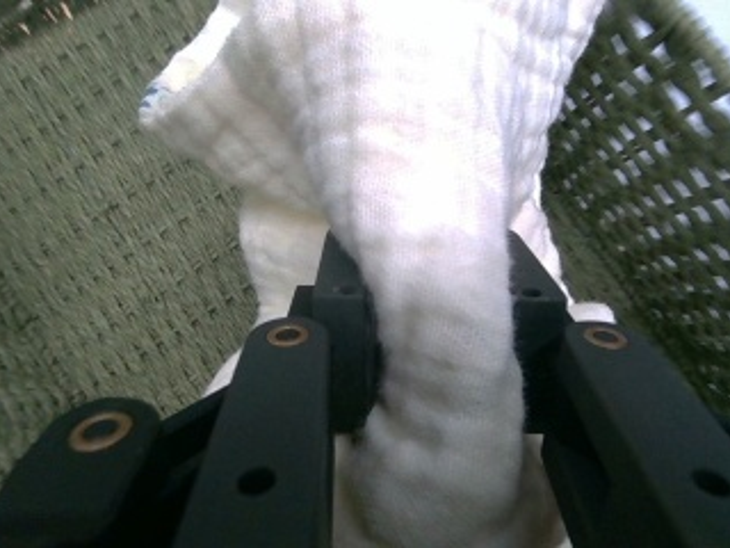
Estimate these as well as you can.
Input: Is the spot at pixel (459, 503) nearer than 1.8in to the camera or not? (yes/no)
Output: No.
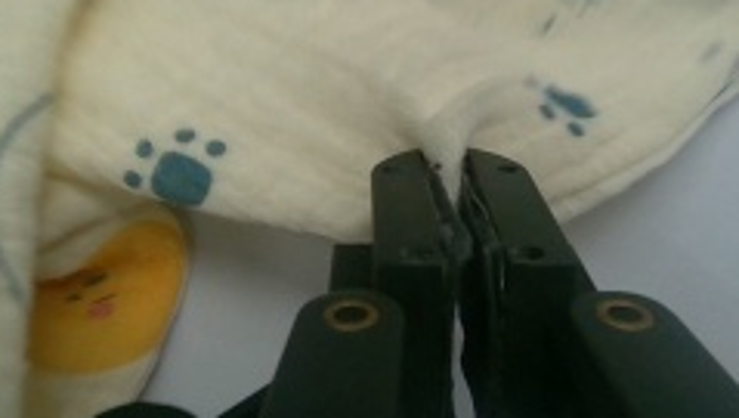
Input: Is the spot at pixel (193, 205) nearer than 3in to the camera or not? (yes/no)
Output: No.
